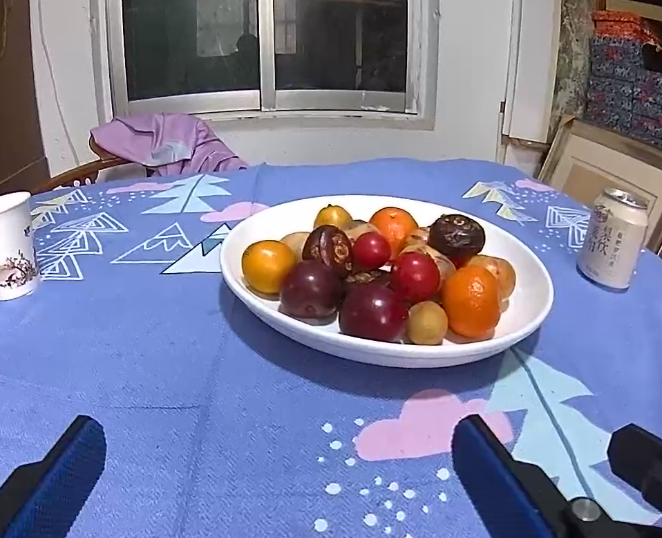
the spot at pixel <573, 77> distance from lens: 1.40 m
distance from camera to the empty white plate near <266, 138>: can't see any empty white plate
